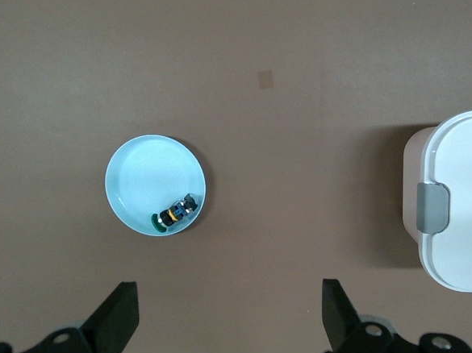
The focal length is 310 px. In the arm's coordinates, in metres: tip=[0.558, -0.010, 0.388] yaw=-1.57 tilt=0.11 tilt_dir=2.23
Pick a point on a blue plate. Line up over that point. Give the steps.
Blue plate: at (151, 172)
Where the gripper would land: (265, 169)
Gap right in the image ≈ -0.207 m
Gap up in the image ≈ -0.005 m
Image right, in the arm's axes = (cos(yaw), sin(yaw)) = (cos(-1.57), sin(-1.57)) = (0.001, -1.000)
Image up, in the arm's axes = (-sin(yaw), cos(yaw)) = (1.000, 0.001)
Move = gap right · image right + gap up · image up = -0.207 · (0.001, -1.000) + (-0.005) · (1.000, 0.001) = (-0.005, 0.207) m
New position = tip + move = (0.558, -0.010) + (-0.005, 0.207) = (0.553, 0.197) m
Length of the move = √((-0.005)² + 0.207²) = 0.207 m
Lined up before the move (within 0.02 m)? 0.207 ≥ 0.02, so no
